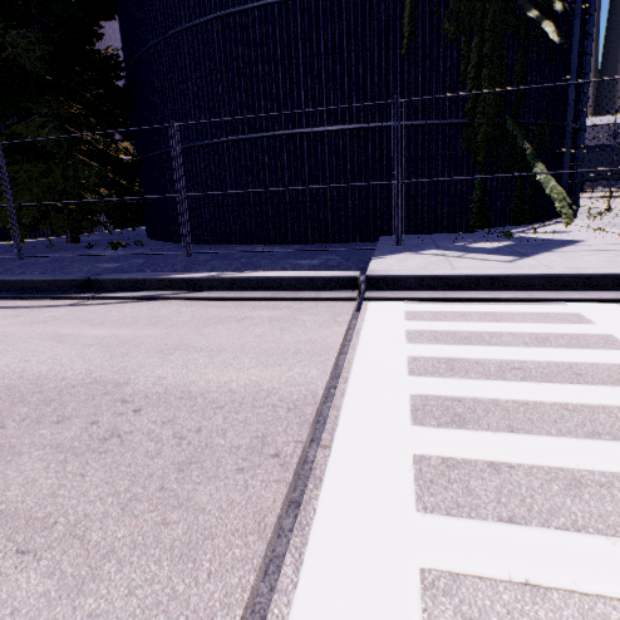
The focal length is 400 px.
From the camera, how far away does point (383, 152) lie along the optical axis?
10.0 meters

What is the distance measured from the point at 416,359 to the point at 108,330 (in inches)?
138

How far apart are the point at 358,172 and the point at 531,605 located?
32.3 ft

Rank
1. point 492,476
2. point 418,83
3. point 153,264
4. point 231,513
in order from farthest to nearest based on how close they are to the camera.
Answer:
point 418,83 → point 153,264 → point 492,476 → point 231,513

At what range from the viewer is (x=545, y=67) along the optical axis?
10.6 meters

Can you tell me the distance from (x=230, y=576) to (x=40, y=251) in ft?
46.7

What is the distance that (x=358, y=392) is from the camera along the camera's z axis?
303 centimetres

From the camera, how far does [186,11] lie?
33.8 feet

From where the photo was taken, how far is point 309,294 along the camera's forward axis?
566cm

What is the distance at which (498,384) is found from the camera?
3.04 metres

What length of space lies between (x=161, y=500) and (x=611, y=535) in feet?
6.58

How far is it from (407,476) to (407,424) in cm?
48

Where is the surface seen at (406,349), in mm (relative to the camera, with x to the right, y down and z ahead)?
(879, 348, 3764)

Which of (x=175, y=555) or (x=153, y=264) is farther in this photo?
(x=153, y=264)

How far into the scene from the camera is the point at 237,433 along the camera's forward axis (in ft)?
8.47

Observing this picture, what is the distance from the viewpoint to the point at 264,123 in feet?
33.7

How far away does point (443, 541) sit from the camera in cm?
177

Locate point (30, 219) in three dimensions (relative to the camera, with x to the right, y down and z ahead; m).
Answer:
(-9.48, -3.12, 13.19)

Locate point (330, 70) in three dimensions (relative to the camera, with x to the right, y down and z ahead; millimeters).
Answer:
(506, -5963, 9543)

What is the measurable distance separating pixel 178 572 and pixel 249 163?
10462mm

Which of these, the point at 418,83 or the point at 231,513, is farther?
the point at 418,83

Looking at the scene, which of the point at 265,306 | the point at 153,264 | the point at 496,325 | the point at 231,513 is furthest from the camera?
the point at 153,264

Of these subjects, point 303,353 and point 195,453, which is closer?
point 195,453
